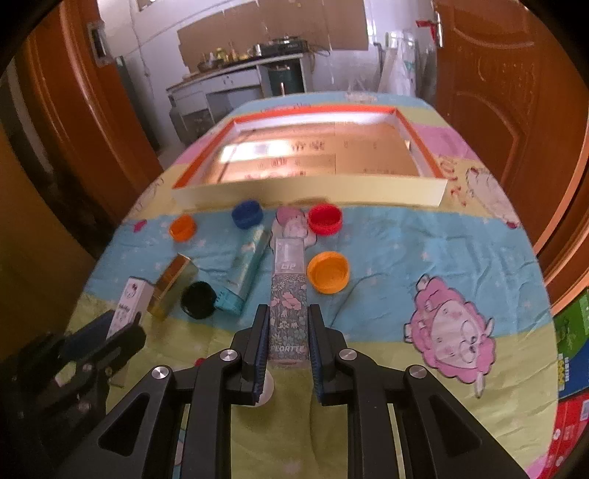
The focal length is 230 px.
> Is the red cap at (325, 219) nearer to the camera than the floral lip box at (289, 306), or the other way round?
floral lip box
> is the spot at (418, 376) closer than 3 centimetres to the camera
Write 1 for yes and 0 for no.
0
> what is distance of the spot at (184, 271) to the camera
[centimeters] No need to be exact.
18
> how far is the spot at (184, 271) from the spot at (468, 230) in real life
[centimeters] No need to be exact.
27
